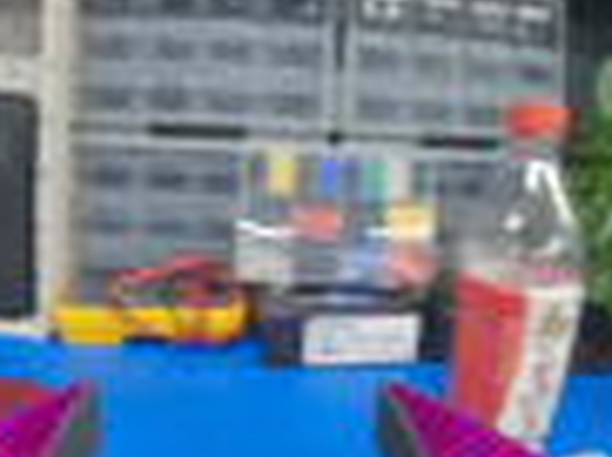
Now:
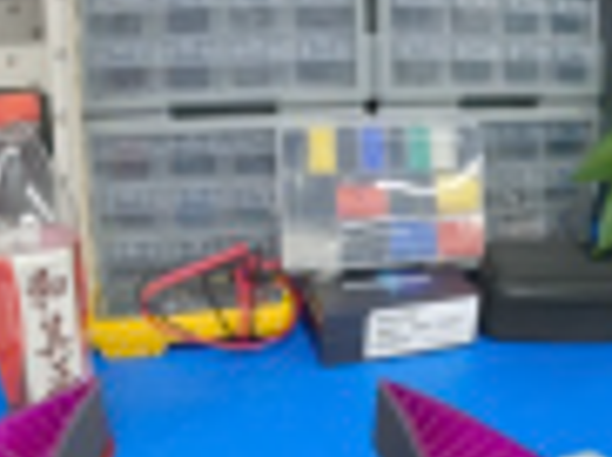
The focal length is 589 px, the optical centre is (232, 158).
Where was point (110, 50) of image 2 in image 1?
[101, 70]
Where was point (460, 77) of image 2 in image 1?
[421, 117]
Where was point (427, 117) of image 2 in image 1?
[385, 151]
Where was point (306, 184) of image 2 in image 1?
[265, 203]
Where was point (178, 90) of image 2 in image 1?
[158, 110]
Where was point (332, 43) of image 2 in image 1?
[301, 78]
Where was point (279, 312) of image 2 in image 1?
[229, 316]
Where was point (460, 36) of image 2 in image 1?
[423, 79]
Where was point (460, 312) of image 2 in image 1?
[399, 330]
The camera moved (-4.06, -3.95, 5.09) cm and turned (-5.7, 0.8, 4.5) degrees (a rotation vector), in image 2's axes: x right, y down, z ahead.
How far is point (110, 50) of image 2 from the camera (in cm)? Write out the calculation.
Same point in image 1: (101, 70)
Lens distortion: small
Corrected for the turn = (101, 70) rotated by (5.7, -0.8, -4.5) degrees = (81, 20)
Disparity in y = 20 − 50 = -30 px
Pixels from centre = 20 − 158 = -138 px
Depth = (focal length × move down − pixels from centre × move ahead) / disparity = (589 × (-3.95) − (-138) × 5.09) / (-30) = (-2326.55 − (-702.42)) / (-30) = -1624.13 / (-30) = 54.1 cm
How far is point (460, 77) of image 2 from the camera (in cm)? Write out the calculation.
Same point in image 1: (421, 117)
Lens distortion: too large to triangulate
Depth by eye ≈ 55.4 cm
